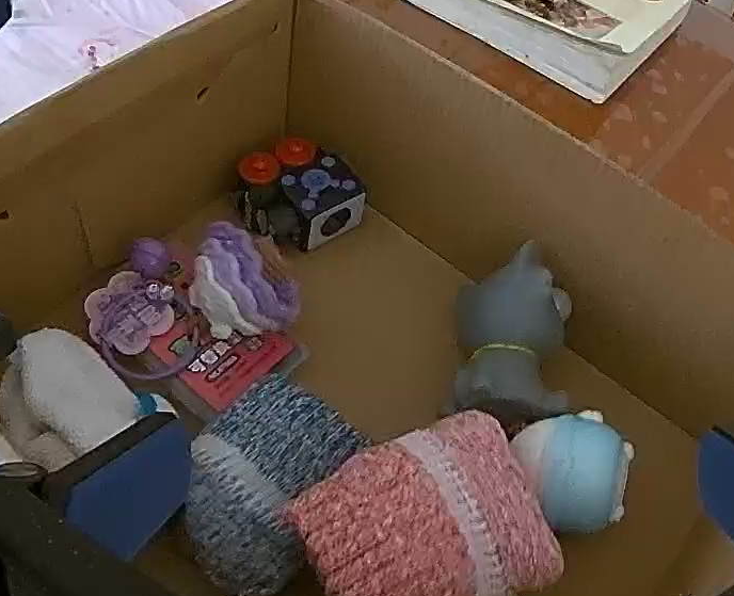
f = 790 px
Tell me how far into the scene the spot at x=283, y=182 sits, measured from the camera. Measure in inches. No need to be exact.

14 in.

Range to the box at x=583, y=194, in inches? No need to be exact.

12 in.

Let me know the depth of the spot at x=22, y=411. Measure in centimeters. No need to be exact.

25 cm.

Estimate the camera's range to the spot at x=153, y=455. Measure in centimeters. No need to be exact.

12 cm.

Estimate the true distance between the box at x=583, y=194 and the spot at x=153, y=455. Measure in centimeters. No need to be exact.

22 cm.

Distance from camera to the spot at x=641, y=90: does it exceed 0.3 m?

Yes.

